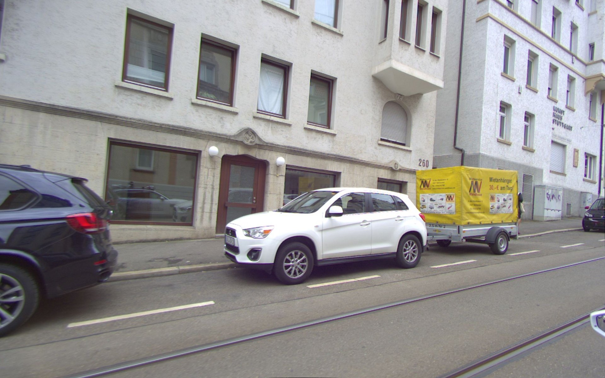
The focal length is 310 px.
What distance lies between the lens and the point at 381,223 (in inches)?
236

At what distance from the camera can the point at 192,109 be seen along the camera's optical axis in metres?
7.98

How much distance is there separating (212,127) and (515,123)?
15.6 m

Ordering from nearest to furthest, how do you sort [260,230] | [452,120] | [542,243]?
1. [260,230]
2. [542,243]
3. [452,120]

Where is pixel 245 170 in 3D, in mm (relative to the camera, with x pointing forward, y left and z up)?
(10872, 2064, 695)

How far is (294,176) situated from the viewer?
48.3ft

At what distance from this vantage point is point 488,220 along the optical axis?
26.6 feet

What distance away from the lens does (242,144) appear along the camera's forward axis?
28.3 ft

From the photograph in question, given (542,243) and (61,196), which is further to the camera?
(542,243)

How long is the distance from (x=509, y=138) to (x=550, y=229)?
190 inches

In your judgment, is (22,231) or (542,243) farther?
(542,243)

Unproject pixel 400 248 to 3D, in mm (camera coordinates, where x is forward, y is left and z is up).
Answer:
(6317, -1959, -1117)

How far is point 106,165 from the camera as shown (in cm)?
728

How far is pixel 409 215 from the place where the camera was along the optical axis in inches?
255

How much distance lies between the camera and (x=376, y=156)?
36.9 feet

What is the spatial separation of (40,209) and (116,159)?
817cm

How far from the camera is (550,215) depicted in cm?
1698

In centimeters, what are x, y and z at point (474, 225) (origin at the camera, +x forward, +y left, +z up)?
(798, -436, -85)

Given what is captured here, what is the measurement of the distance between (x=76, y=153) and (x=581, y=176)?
88.5ft

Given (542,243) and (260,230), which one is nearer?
(260,230)

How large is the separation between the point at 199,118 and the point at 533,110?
1795 cm

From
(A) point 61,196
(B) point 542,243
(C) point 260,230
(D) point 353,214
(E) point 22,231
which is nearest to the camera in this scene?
(E) point 22,231

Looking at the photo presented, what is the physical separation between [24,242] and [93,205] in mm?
688
